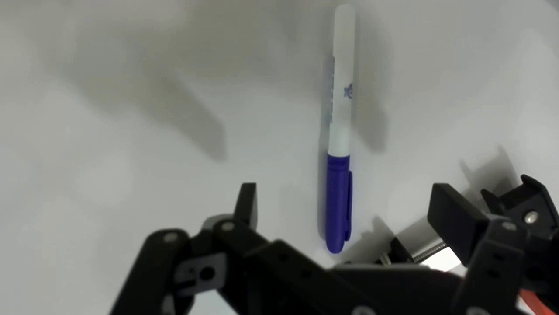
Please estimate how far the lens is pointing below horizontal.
71°
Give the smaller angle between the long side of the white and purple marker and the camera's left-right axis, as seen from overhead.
88°
